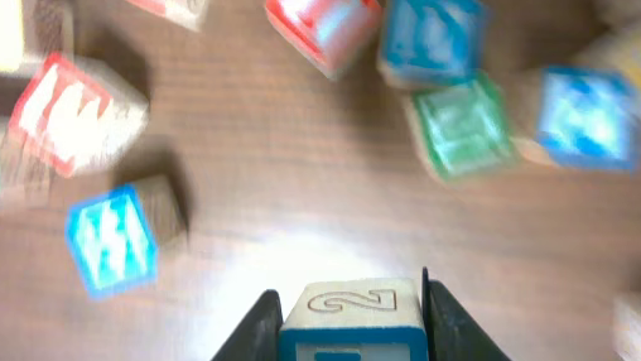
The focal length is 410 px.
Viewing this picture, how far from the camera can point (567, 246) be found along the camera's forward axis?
7.05 inches

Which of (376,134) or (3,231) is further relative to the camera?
(3,231)

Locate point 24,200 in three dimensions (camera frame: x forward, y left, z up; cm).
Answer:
(19.9, 13.9, -0.9)

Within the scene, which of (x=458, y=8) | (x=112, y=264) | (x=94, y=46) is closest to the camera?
(x=458, y=8)

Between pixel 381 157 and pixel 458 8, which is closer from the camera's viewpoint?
pixel 458 8

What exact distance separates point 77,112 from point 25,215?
0.075m

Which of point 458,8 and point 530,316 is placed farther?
point 530,316

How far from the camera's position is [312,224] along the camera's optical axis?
188 millimetres

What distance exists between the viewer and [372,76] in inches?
6.96

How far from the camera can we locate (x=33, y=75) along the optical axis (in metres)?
0.190

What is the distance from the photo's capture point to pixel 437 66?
0.473 ft

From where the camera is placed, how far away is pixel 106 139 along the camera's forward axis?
0.555ft

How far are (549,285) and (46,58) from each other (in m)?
0.237

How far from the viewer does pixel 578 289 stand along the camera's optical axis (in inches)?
7.14

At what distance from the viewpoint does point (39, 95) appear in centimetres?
15.9

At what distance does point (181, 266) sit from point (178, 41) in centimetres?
10.3

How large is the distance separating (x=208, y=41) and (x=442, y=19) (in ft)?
0.329

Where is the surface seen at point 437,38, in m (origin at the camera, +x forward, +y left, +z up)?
(0.143, -0.042, 0.051)

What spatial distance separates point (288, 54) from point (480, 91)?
0.083 meters

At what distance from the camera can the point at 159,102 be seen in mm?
187

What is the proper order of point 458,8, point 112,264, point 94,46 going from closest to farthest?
1. point 458,8
2. point 112,264
3. point 94,46

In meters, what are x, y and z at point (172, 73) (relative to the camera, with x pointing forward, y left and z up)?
(0.185, 0.066, 0.048)
